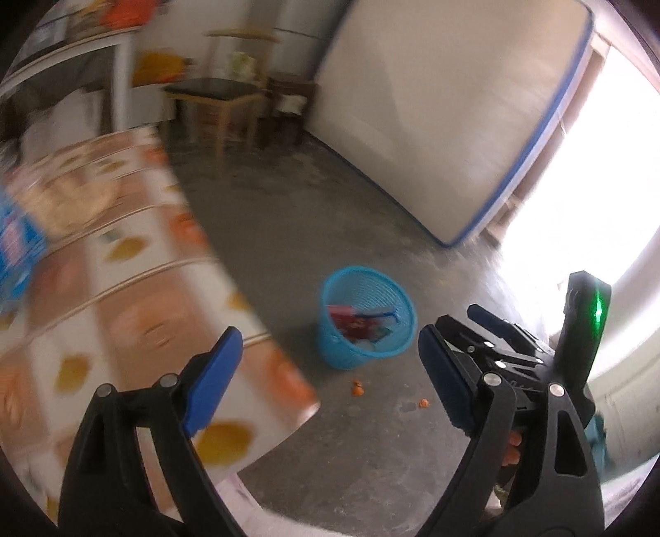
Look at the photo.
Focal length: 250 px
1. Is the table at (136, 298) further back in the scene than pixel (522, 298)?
no
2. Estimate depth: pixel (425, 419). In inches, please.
around 25.7 inches
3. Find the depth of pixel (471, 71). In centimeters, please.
around 86.0 centimeters
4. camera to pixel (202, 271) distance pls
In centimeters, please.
around 22.6 centimeters
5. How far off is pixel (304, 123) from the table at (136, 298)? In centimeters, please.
around 158.0 centimeters
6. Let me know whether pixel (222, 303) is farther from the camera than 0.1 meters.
yes
